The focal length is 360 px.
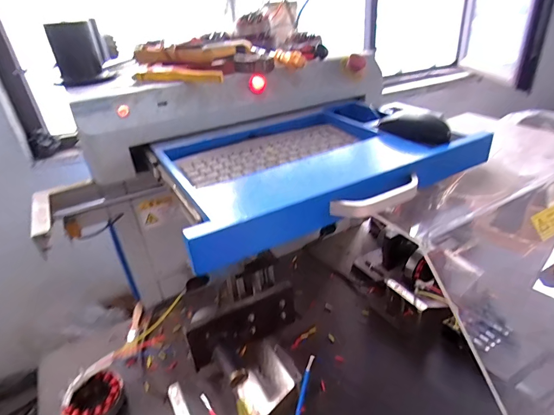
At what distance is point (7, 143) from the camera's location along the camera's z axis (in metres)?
1.222

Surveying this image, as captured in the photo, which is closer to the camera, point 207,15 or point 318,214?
point 318,214

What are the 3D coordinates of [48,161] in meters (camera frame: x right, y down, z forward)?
(-0.768, -0.154, 1.281)

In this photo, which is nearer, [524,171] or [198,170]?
[198,170]

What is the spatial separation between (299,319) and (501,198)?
3.826 feet

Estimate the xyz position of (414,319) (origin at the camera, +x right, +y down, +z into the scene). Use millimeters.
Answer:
(263, 214, 675)

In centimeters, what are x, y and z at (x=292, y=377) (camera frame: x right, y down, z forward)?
(2.5, 26.2, 55.4)

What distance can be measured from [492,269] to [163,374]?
32.55 inches

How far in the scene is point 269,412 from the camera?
539mm

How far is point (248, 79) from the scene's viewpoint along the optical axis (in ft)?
2.226

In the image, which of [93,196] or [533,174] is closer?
[93,196]

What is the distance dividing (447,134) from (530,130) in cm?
127.8

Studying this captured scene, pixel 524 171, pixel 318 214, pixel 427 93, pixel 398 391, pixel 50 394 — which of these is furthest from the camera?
pixel 427 93

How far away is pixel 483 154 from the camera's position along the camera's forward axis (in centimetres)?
55.0

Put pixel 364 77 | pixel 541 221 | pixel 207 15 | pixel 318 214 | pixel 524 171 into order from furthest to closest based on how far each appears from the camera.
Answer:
pixel 524 171
pixel 207 15
pixel 364 77
pixel 541 221
pixel 318 214

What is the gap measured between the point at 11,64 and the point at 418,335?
4.521 ft

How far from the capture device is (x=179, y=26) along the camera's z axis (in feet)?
4.252

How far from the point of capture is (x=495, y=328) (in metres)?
0.632

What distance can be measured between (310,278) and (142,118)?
0.484 meters

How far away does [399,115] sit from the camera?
0.564 metres

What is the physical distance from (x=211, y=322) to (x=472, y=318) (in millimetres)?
466

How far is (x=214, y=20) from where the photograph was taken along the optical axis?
1.226 metres

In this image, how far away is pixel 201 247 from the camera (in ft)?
1.219
